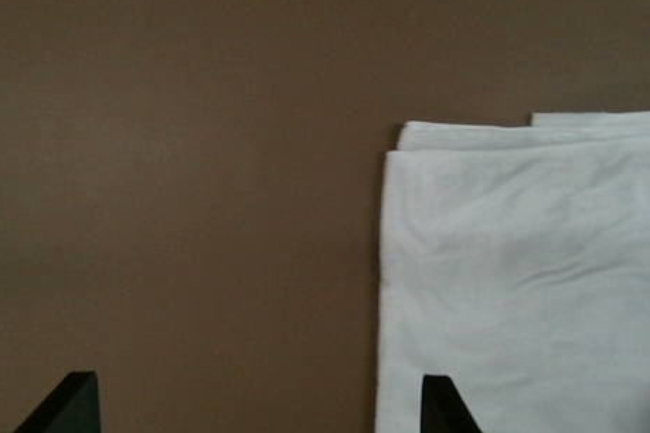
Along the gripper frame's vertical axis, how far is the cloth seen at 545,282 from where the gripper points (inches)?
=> It's 1.5 inches down in the gripper's frame.
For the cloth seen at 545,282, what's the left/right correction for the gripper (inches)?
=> It comes to 9.3 inches right.
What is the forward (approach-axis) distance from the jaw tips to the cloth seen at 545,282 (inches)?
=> 12.8 inches along the approach axis.
